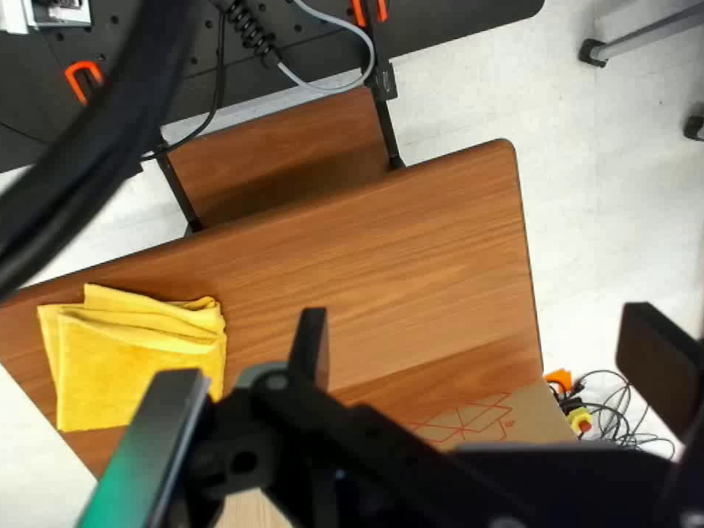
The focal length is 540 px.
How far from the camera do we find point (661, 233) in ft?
5.036

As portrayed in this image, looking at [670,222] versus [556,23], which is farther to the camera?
[670,222]

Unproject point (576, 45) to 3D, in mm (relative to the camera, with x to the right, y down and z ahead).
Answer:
(531, -518, 1245)

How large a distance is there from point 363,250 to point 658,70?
1142 millimetres

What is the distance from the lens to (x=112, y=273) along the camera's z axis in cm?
55.9

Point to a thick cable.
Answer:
[53, 184]

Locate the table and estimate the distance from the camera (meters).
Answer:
(419, 257), 0.587 meters

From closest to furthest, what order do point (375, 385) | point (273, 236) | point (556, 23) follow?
point (273, 236)
point (375, 385)
point (556, 23)

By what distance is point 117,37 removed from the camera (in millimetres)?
495

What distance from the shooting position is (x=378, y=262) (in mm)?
582

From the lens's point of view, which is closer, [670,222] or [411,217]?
[411,217]

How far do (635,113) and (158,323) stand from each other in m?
1.291

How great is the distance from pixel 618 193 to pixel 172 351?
51.65 inches

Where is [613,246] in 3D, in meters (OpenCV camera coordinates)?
(0.767, -0.051, 1.537)

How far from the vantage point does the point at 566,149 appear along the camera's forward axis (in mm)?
1371

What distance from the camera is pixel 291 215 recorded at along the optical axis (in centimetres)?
54.4

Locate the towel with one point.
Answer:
(148, 352)

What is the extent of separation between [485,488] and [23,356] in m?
0.632

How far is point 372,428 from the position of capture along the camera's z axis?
0.091 m

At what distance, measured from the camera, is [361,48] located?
0.528 metres
